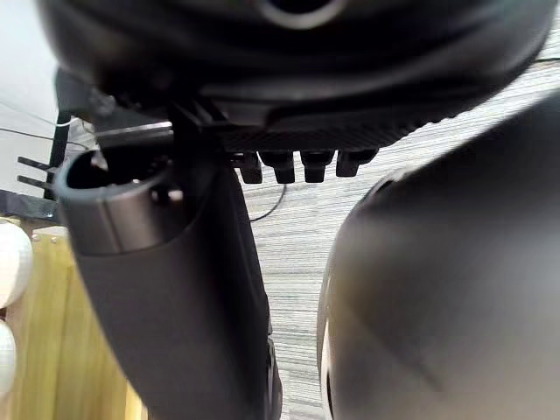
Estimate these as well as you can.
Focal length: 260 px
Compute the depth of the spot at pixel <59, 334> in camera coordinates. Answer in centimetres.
30.1 centimetres.
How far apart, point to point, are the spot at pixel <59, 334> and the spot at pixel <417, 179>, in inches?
16.1 inches.
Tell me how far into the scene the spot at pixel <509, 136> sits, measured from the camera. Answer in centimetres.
5.0 centimetres.
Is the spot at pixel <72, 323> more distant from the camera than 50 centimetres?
No.
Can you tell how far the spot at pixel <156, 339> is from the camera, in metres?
0.046 metres.
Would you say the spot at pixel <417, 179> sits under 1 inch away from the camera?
No.
